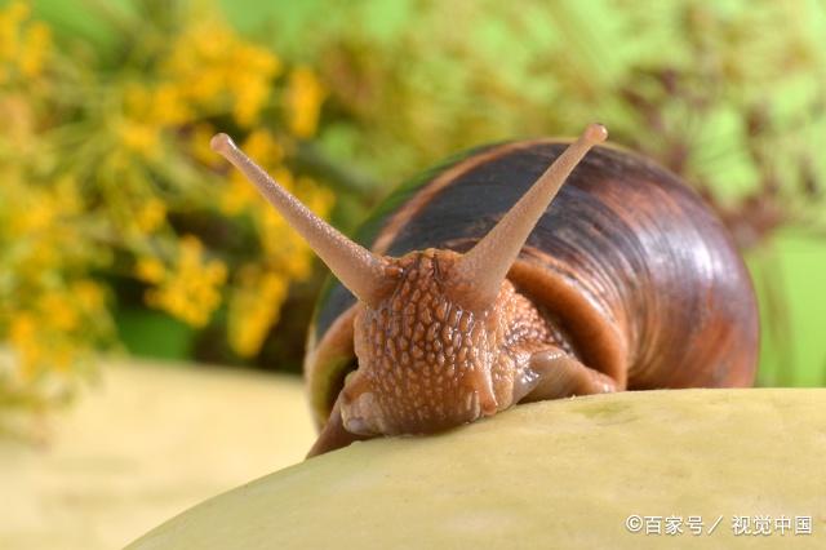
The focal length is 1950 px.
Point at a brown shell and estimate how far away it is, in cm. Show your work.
Location: (580, 267)
Edges: (359, 240), (750, 287)
Span in pixels = sqrt((750 - 359)**2 + (287 - 240)**2) = 394 px
True span ~ 3.3 cm
Distance = focal length * true span / span in pixels = 1950 * 3.3 / 394 = 16.3 cm
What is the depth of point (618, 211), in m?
0.162
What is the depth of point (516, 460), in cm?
13.3
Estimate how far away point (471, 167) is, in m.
0.165
